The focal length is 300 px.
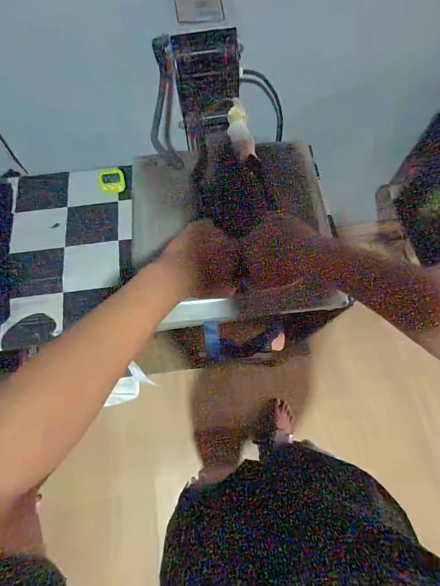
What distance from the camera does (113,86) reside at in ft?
2.679

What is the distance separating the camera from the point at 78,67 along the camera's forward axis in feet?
2.531

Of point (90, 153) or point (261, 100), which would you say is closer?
point (90, 153)

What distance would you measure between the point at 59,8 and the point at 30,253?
0.567 m

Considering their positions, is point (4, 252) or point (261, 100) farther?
point (261, 100)

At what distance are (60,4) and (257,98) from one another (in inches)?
22.60

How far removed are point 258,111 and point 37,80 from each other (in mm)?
641

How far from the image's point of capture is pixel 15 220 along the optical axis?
2.738 ft

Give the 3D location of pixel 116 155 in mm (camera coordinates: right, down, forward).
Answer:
(-308, -408, 895)

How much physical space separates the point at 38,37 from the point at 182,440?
61.31 inches

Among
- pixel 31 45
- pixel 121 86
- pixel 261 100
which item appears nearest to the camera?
pixel 31 45

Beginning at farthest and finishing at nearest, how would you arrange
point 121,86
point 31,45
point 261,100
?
1. point 261,100
2. point 121,86
3. point 31,45

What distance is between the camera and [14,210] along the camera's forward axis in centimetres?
83.9

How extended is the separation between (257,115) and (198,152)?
55.8cm

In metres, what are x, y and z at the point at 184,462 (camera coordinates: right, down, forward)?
(-0.171, 0.825, 1.467)

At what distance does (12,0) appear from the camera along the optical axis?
0.651 metres

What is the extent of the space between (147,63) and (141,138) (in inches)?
7.20

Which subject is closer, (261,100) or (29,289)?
(29,289)

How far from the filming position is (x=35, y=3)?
666mm

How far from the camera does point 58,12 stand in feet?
2.263

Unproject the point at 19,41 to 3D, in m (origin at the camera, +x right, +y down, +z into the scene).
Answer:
(-0.469, -0.589, 0.705)

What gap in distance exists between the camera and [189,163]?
0.610m

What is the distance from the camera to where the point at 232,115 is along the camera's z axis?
54.1 centimetres
